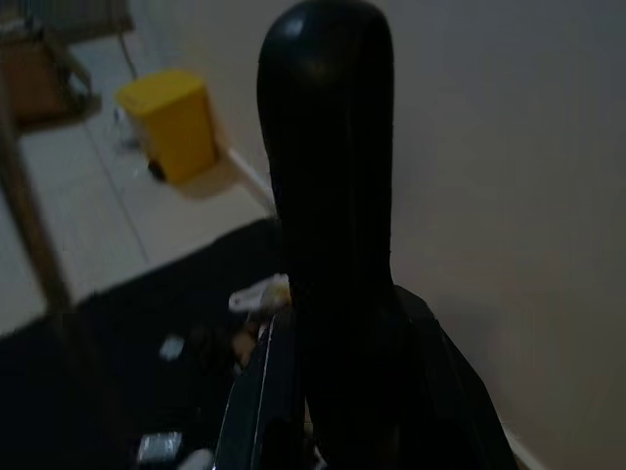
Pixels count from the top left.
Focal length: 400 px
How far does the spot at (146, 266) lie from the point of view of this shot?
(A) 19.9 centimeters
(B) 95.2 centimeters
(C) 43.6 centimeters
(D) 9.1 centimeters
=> B
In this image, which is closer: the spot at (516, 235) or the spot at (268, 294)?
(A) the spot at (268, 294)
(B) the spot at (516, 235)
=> B
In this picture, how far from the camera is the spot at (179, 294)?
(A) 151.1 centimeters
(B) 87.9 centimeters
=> B
